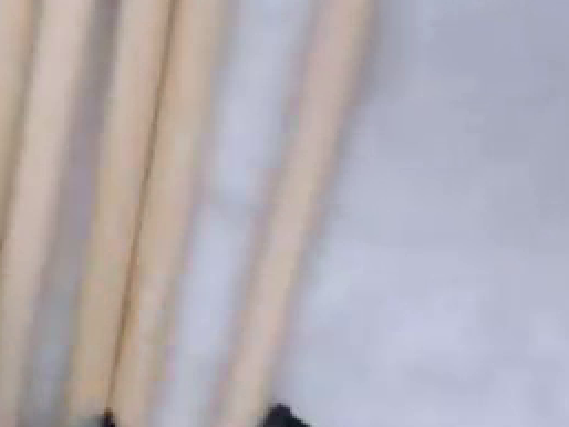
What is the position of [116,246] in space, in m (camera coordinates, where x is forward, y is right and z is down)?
(0.118, -0.020, 0.004)

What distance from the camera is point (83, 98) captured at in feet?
0.377

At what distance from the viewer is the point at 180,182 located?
0.116 m

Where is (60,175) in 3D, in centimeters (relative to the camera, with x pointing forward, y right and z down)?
(11.5, -2.6, -0.4)

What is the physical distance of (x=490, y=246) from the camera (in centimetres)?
11.9

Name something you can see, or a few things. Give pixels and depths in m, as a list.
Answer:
- loose chopsticks [151, 76]: 0.112 m

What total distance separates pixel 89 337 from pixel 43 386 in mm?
11

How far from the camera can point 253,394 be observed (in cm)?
12.3

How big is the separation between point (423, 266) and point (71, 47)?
0.155 ft

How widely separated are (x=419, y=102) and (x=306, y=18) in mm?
15

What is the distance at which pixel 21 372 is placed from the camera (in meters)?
0.123

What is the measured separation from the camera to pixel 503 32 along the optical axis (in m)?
0.112

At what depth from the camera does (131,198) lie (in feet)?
0.383

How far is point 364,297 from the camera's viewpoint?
0.395 ft

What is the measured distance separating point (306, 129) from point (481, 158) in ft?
0.064
